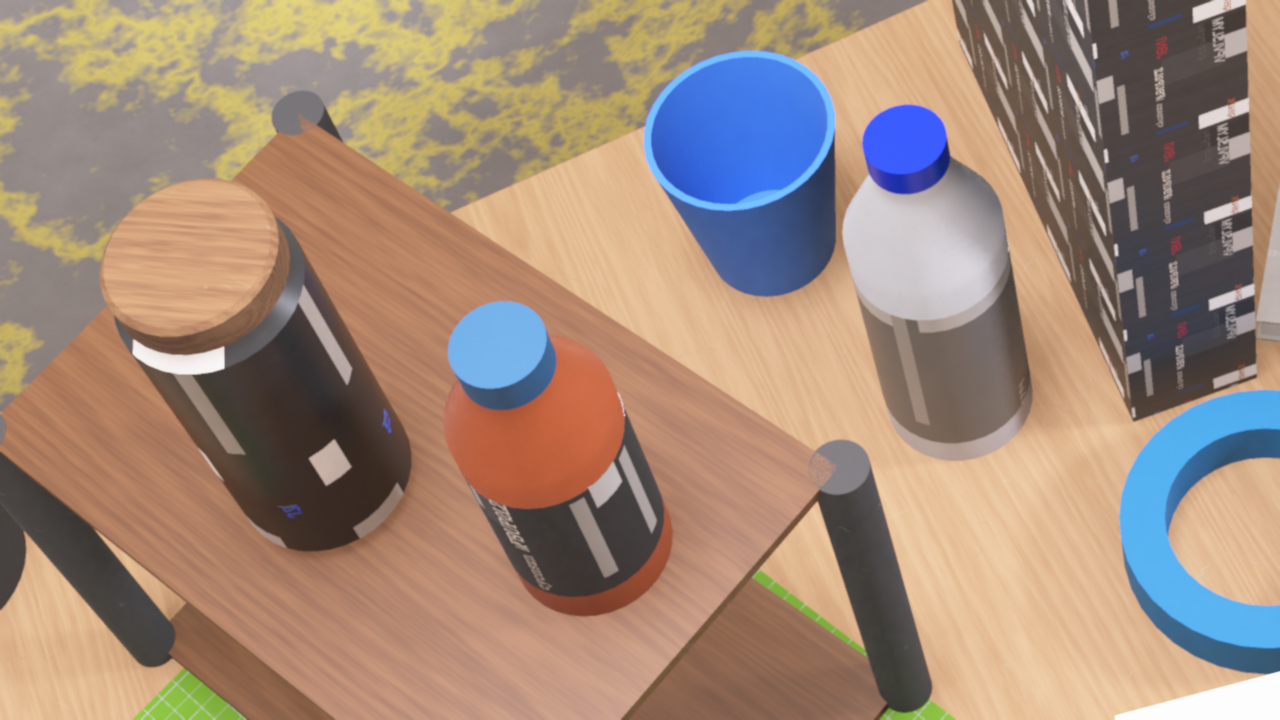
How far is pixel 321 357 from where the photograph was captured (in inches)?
33.70

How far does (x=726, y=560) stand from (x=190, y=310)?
0.201 m

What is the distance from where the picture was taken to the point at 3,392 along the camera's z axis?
5.067 ft

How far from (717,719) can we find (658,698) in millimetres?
26

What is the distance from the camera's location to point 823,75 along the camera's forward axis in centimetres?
122.3

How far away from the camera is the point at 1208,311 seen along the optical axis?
1.048 m

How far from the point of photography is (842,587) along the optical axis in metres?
1.091

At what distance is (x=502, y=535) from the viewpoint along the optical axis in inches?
34.15

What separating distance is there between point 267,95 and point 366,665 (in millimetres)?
585

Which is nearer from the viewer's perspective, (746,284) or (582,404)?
(582,404)

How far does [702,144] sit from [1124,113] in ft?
0.885

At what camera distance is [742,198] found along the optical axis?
1.192 meters

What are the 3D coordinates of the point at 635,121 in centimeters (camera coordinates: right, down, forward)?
(-0.3, -13.6, 156.1)

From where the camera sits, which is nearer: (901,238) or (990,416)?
(901,238)

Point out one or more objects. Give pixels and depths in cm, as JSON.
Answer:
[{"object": "jar", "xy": [256, 363], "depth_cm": 83.2}]

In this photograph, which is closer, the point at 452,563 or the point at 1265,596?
the point at 452,563

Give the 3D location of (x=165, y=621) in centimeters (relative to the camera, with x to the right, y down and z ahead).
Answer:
(-19.6, 10.8, 112.7)

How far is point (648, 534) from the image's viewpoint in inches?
34.77
